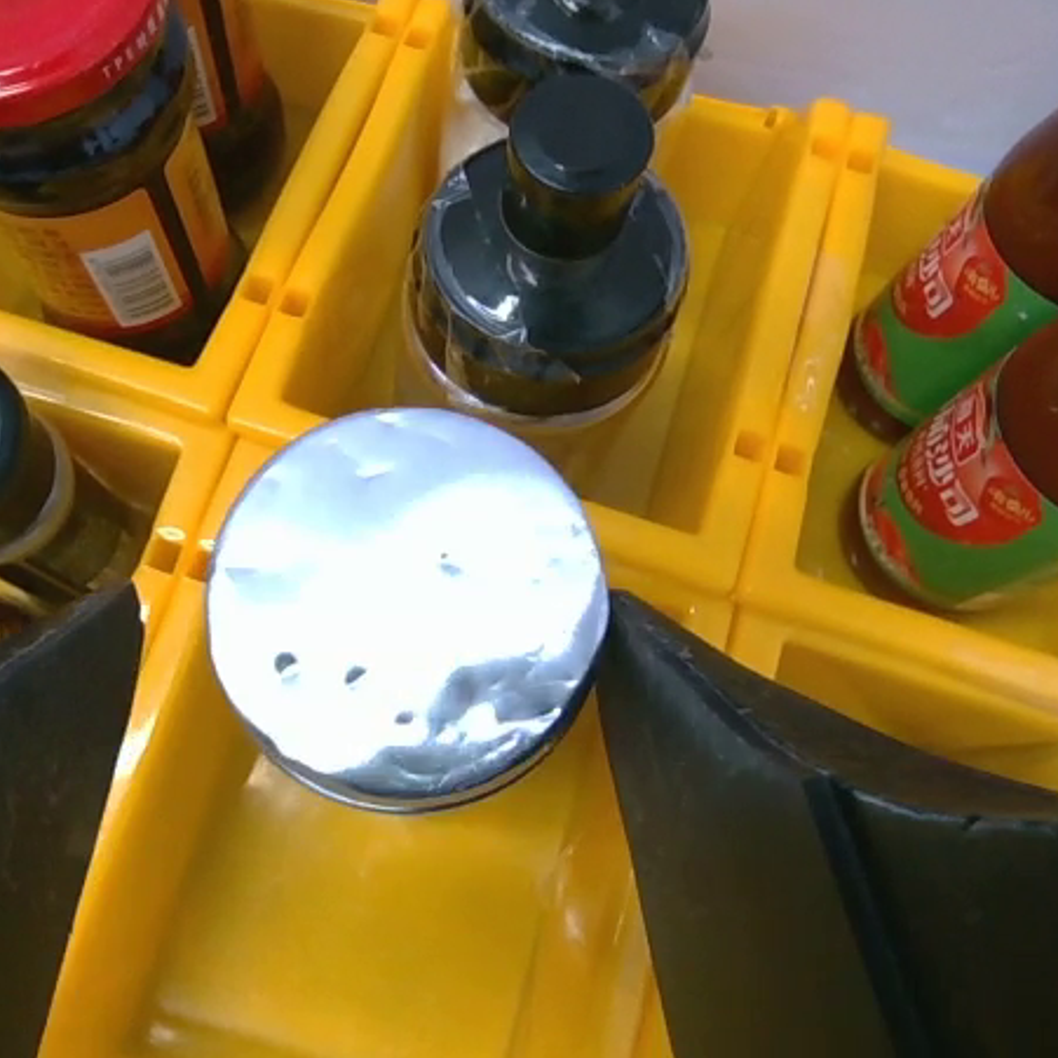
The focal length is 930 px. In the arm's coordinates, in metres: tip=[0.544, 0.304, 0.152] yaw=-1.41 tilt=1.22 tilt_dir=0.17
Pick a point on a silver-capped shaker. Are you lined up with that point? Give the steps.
Silver-capped shaker: at (407, 608)
Spot straight below the gripper: (359, 612)
Offset right in the picture ≈ 0.008 m
Offset up in the picture ≈ -0.004 m
Picture right, in the arm's axes = (cos(yaw), sin(yaw)) = (cos(-1.41), sin(-1.41)) = (0.160, -0.987)
Picture up, in the arm's axes = (-sin(yaw), cos(yaw)) = (0.987, 0.160)
Move = offset right × picture right + offset up × picture up = 0.008 × (0.160, -0.987) + (-0.004) × (0.987, 0.160) = (-0.003, -0.009) m
New position = tip + move = (0.544, 0.304) + (-0.003, -0.009) = (0.541, 0.295) m
Length of the move = √((-0.003)² + (-0.009)²) = 0.009 m
Lined up (within 0.02 m)? 0.009 < 0.02, so yes
